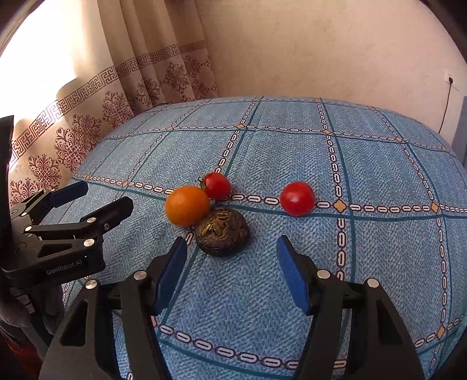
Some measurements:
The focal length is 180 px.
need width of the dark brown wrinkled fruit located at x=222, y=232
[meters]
0.040 m
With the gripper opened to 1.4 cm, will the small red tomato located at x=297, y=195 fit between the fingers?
No
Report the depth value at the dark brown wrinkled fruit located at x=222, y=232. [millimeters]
125 mm
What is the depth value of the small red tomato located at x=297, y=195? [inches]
5.2 in
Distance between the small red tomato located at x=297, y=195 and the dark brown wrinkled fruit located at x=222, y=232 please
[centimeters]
6.3 cm
